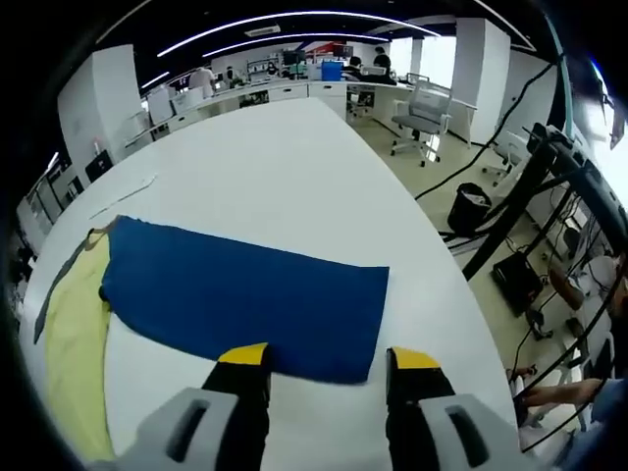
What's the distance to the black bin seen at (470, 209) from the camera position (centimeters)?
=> 108.7 cm
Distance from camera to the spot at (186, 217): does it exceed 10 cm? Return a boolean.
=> true
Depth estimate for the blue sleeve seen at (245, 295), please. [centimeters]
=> 14.6 cm
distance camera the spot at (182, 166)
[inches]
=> 13.7 in
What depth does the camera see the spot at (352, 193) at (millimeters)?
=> 243 mm
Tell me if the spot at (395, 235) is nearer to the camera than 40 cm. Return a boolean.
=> true
